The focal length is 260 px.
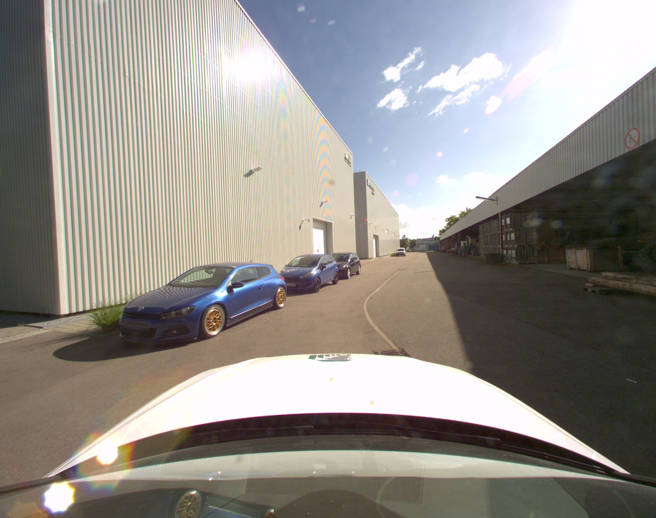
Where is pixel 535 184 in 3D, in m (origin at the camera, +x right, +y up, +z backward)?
(10.92, 3.89, -13.73)

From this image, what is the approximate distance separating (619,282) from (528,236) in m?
13.8

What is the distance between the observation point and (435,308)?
253 inches

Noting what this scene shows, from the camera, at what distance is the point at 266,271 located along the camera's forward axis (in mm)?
7150

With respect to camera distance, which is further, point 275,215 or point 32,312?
point 275,215

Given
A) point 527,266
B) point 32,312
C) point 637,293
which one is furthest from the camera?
point 527,266

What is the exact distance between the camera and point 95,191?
734 cm

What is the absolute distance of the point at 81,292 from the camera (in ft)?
22.8

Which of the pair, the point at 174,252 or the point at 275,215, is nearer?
the point at 174,252

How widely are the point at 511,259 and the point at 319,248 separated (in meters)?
15.2

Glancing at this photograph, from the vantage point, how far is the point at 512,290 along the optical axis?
315 inches

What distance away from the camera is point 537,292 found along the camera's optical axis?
7455 millimetres

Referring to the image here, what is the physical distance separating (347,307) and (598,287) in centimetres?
664

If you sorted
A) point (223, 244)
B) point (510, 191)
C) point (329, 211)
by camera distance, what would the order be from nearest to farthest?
point (223, 244) → point (510, 191) → point (329, 211)

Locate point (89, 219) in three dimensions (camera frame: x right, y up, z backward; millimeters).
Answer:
(-6621, 1066, -7151)

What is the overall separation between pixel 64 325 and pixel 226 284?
163 inches

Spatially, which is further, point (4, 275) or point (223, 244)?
point (223, 244)

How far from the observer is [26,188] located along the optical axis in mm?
6916

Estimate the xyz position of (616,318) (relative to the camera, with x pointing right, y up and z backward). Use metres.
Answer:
(5.08, -1.03, -4.63)

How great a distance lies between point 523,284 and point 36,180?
48.4 ft

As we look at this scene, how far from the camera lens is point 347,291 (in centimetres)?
1012

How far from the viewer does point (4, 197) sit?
7.35 meters

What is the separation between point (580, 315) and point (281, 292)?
21.8 feet
